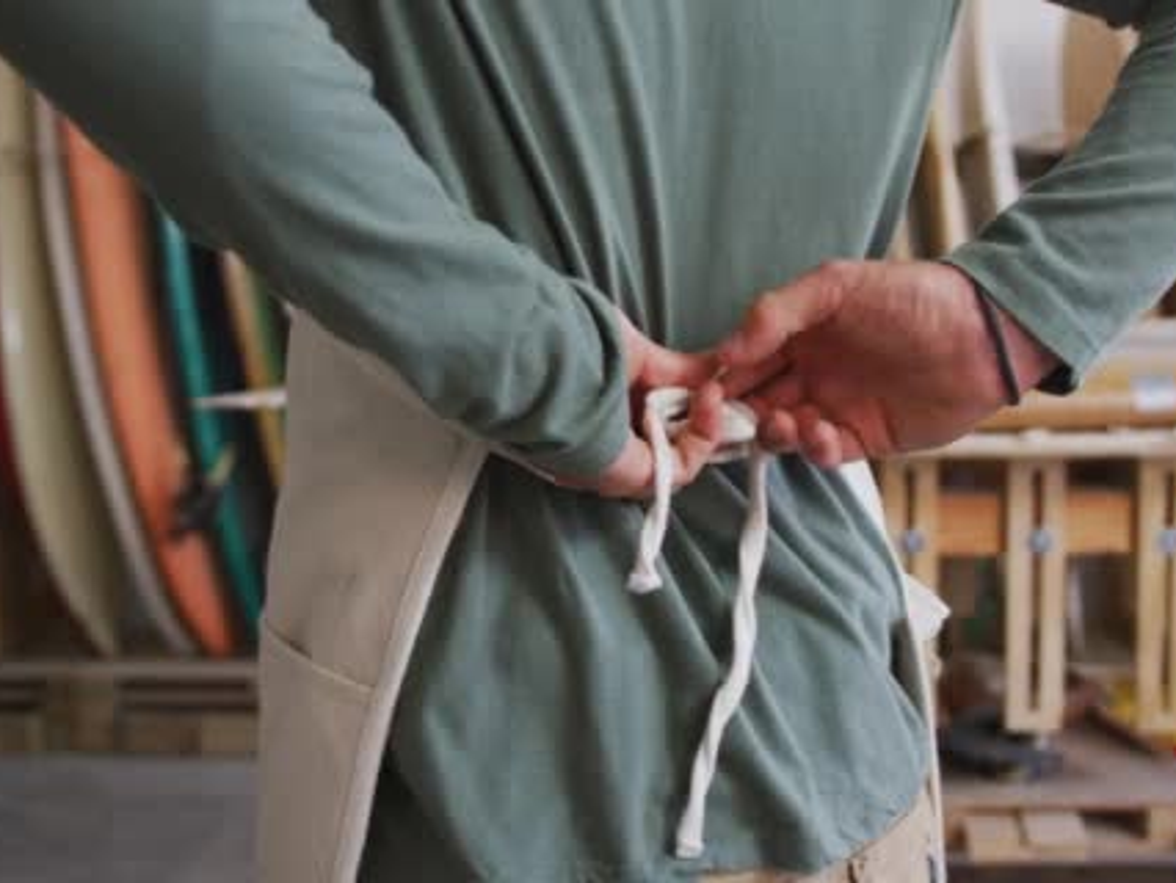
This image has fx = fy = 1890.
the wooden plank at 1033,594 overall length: 0.42 m.
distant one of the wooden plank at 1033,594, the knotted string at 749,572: The wooden plank.
